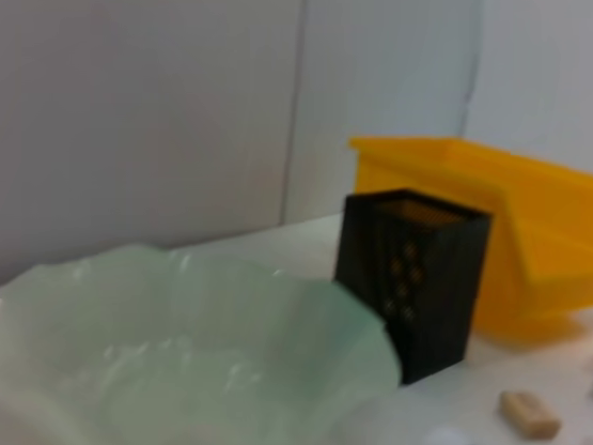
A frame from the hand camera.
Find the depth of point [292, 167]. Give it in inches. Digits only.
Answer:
28.6
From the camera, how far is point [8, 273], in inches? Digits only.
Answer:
19.7
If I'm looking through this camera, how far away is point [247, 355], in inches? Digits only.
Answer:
16.3
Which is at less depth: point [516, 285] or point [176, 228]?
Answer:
point [516, 285]
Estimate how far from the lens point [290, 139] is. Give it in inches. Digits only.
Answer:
28.0
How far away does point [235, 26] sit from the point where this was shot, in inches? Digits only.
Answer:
24.1
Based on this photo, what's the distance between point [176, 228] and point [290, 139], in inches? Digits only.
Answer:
6.8
